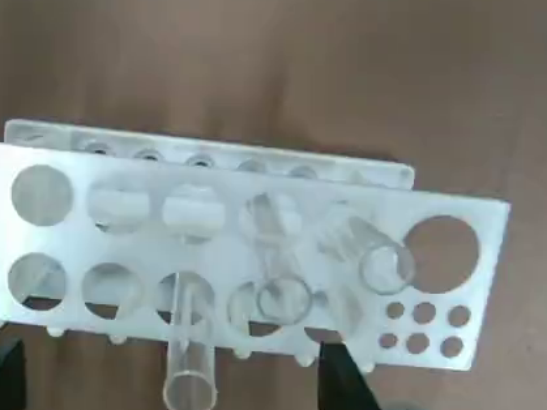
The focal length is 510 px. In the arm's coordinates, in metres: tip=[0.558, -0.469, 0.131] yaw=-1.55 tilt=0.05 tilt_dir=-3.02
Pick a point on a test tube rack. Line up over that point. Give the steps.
Test tube rack: at (205, 246)
Where the gripper would land: (179, 317)
Gap right in the image ≈ 0.009 m
Gap up in the image ≈ 0.023 m
Image right, in the arm's axes = (cos(yaw), sin(yaw)) = (cos(-1.55), sin(-1.55)) = (0.021, -1.000)
Image up, in the arm's axes = (-sin(yaw), cos(yaw)) = (1.000, 0.021)
Move = gap right × image right + gap up × image up = 0.009 × (0.021, -1.000) + 0.023 × (1.000, 0.021) = (0.023, -0.009) m
Goal = tip + move = (0.558, -0.469) + (0.023, -0.009) = (0.581, -0.478) m
Length of the move = √(0.023² + (-0.009)²) = 0.025 m
Already lined up (within 0.02 m)? 0.025 ≥ 0.02, so no
